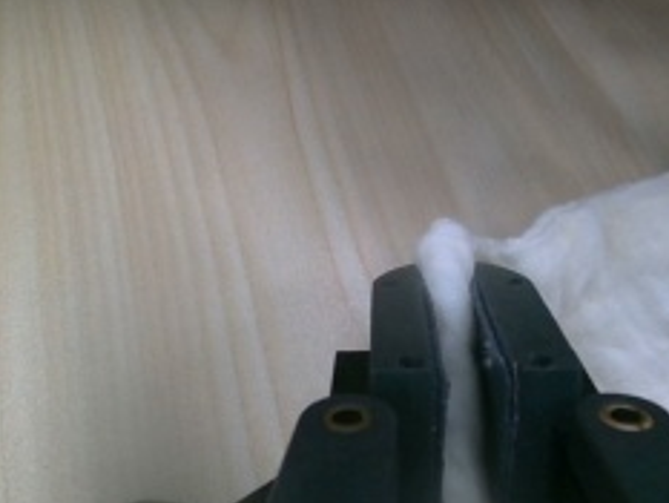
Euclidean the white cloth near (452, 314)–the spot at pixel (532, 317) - 14 millimeters
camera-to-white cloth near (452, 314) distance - 93 millimeters
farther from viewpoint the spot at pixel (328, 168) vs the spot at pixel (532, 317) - the spot at pixel (328, 168)
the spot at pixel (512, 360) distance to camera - 74 millimeters
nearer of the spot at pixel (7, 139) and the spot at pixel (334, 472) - the spot at pixel (334, 472)
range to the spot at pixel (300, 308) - 121 millimeters
